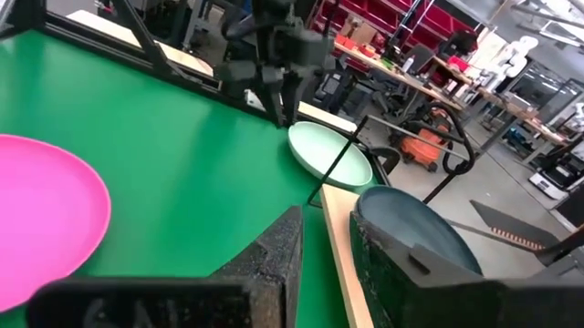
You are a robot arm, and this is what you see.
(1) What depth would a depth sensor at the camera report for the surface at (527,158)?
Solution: 183.4 inches
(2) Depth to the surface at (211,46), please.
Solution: 94.6 inches
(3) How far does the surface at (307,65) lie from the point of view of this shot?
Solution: 15.2 inches
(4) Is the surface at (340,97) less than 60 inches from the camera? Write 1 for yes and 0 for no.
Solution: 0
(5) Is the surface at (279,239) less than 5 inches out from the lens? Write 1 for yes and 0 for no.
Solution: 1
